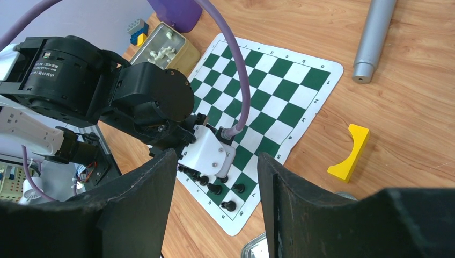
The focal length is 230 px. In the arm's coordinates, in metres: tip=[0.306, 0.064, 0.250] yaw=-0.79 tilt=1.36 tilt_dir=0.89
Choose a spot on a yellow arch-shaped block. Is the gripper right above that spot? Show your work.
Yellow arch-shaped block: pixel (340, 170)
Spot straight below the gripper: (302, 202)
Offset right in the picture ≈ 0.061 m
Offset up in the picture ≈ 0.031 m
Picture right, in the arm's axes = (cos(yaw), sin(yaw)) = (cos(-0.79), sin(-0.79)) = (0.704, -0.710)
Picture up, in the arm's axes = (-sin(yaw), cos(yaw)) = (0.710, 0.704)
Move = offset right × picture right + offset up × picture up = 0.061 × (0.704, -0.710) + 0.031 × (0.710, 0.704) = (0.065, -0.021) m
Target = tip + move = (0.306, 0.064) + (0.065, -0.021) = (0.371, 0.043) m
Length of the move = √(0.065² + (-0.021)²) = 0.068 m
Lined up (within 0.02 m)? 0.068 ≥ 0.02, so no
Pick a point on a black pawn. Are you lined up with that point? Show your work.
Black pawn: pixel (228, 205)
Spot straight below the gripper: (302, 202)
Offset right in the picture ≈ -0.117 m
Offset up in the picture ≈ 0.003 m
Picture right, in the arm's axes = (cos(yaw), sin(yaw)) = (cos(-0.79), sin(-0.79)) = (0.704, -0.710)
Picture up, in the arm's axes = (-sin(yaw), cos(yaw)) = (0.710, 0.704)
Move = offset right × picture right + offset up × picture up = -0.117 × (0.704, -0.710) + 0.003 × (0.710, 0.704) = (-0.080, 0.085) m
Target = tip + move = (0.306, 0.064) + (-0.080, 0.085) = (0.226, 0.149) m
Length of the move = √((-0.080)² + 0.085²) = 0.117 m
Lined up (within 0.02 m)? 0.117 ≥ 0.02, so no
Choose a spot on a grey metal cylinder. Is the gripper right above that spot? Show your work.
Grey metal cylinder: pixel (372, 45)
Spot straight below the gripper: (302, 202)
Offset right in the picture ≈ 0.140 m
Offset up in the picture ≈ 0.204 m
Picture right, in the arm's axes = (cos(yaw), sin(yaw)) = (cos(-0.79), sin(-0.79)) = (0.704, -0.710)
Picture up, in the arm's axes = (-sin(yaw), cos(yaw)) = (0.710, 0.704)
Move = offset right × picture right + offset up × picture up = 0.140 × (0.704, -0.710) + 0.204 × (0.710, 0.704) = (0.243, 0.044) m
Target = tip + move = (0.306, 0.064) + (0.243, 0.044) = (0.549, 0.108) m
Length of the move = √(0.243² + 0.044²) = 0.247 m
Lined up (within 0.02 m)? 0.247 ≥ 0.02, so no
